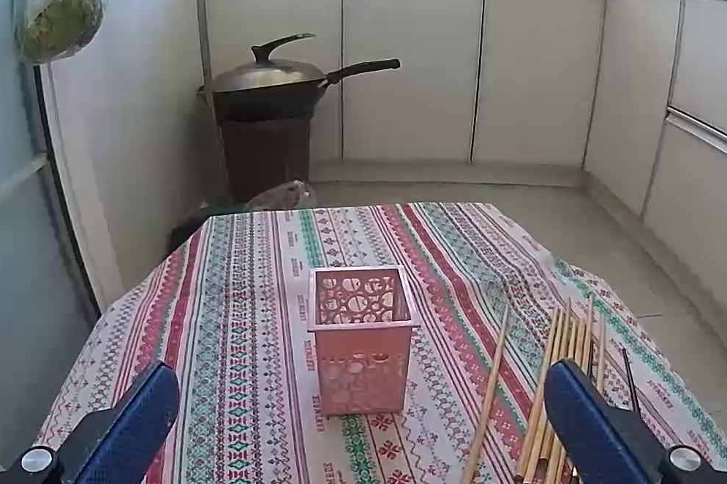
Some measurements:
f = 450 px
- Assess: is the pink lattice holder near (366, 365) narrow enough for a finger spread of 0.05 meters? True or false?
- false
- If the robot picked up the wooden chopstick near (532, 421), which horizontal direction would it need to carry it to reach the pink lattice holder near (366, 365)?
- left
